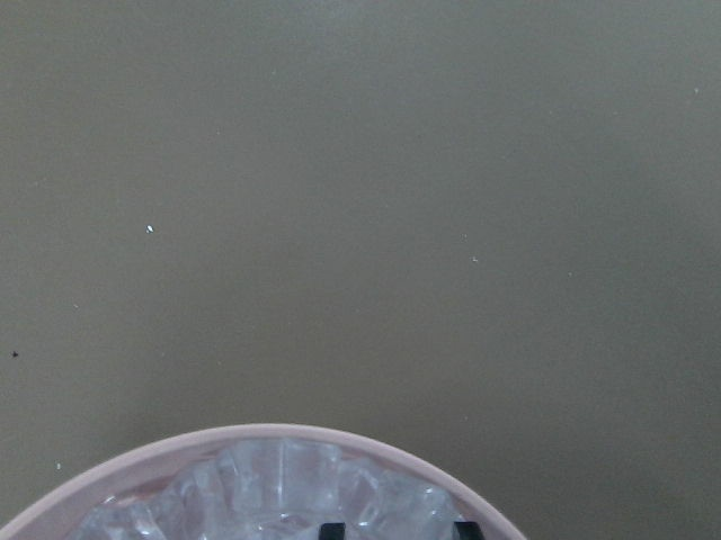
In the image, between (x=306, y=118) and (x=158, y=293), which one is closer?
(x=158, y=293)

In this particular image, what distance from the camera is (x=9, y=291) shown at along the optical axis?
0.24 metres

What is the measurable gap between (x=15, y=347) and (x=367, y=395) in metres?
0.16

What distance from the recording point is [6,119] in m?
0.26

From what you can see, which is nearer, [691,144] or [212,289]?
[212,289]

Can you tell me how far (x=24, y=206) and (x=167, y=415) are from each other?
122 millimetres

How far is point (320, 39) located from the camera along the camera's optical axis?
280 millimetres

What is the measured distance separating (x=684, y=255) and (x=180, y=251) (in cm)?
25.4

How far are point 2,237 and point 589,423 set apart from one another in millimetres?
291

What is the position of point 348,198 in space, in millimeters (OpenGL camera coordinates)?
(-6, 37, -263)

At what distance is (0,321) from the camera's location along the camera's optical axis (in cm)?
23.7

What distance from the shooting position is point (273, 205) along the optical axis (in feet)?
0.85

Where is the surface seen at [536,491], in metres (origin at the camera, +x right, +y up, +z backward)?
(0.081, -0.100, -0.241)

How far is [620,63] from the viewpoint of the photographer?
0.29 metres

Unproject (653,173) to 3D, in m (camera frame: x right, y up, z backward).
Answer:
(0.156, 0.053, -0.279)

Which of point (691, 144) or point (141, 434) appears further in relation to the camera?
point (691, 144)

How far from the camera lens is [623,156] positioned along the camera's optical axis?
0.28m

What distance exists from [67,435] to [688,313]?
0.990ft

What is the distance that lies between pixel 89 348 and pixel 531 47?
0.899 feet

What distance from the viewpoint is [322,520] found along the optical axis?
0.16m

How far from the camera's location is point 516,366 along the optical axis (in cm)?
25.2
